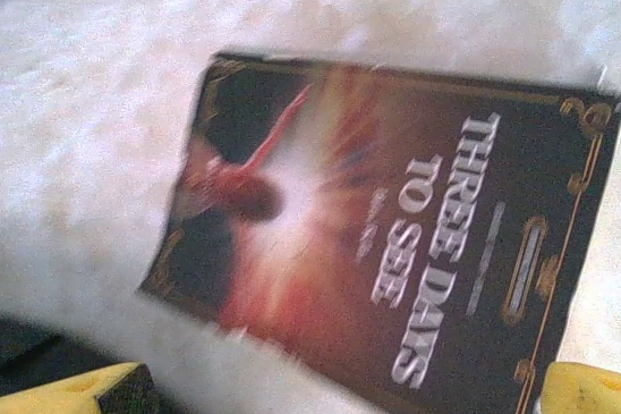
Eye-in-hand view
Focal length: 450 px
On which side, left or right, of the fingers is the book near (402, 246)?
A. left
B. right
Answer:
B
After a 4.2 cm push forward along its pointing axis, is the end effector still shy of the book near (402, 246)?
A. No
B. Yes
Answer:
B
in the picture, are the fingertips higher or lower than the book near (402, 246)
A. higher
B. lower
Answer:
B
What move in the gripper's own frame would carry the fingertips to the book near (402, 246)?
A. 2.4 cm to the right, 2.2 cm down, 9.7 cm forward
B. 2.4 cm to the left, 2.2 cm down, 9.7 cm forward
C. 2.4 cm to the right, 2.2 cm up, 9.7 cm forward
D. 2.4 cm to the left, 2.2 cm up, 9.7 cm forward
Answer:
A
